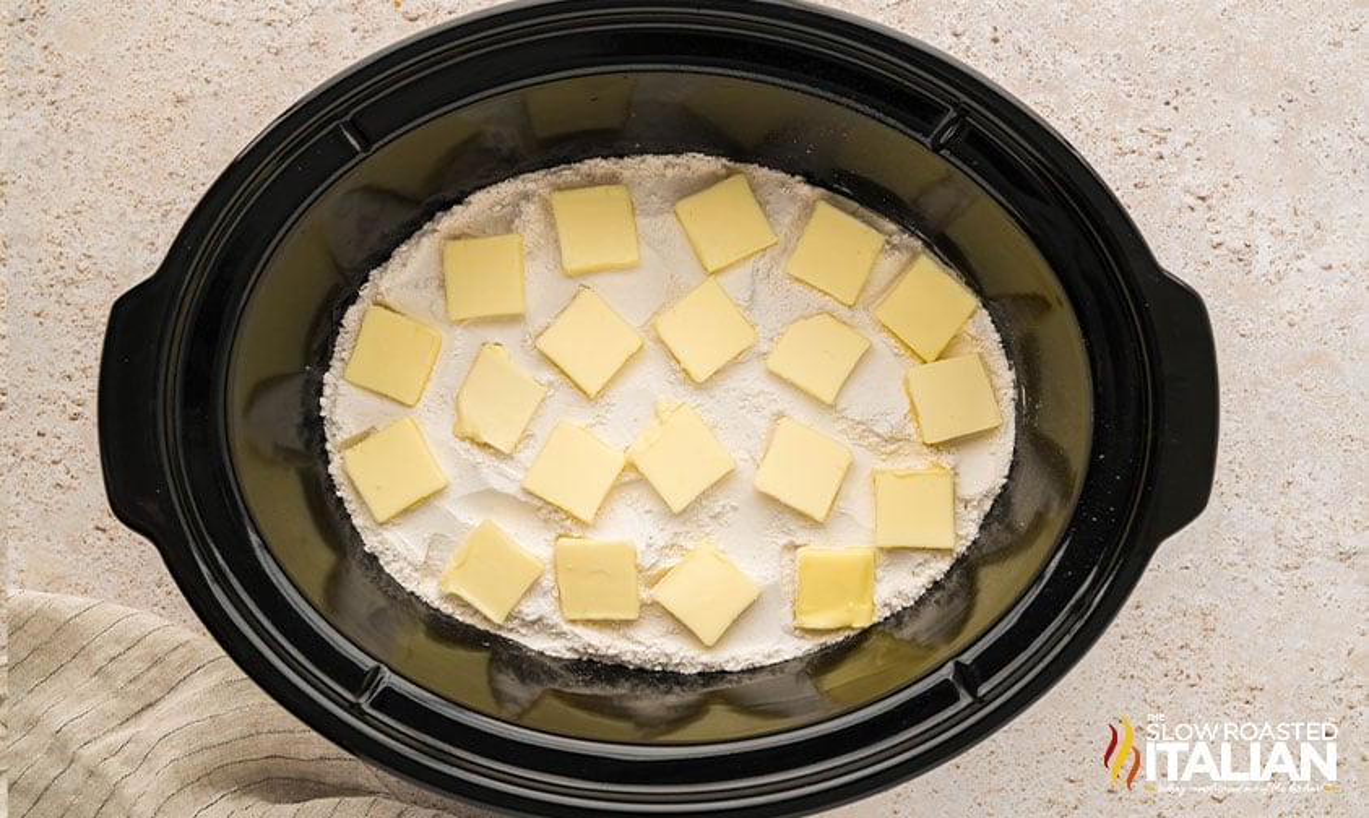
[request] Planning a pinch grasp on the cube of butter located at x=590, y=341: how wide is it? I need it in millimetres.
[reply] 35 millimetres
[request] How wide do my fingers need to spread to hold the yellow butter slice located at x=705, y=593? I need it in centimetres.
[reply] 3.4 centimetres
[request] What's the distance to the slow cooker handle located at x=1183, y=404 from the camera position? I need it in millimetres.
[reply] 658 millimetres
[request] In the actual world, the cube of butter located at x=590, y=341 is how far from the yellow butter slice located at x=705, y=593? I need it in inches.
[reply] 4.1 inches
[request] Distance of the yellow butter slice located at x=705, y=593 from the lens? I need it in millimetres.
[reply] 714 millimetres
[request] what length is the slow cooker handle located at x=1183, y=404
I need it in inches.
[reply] 3.4 inches
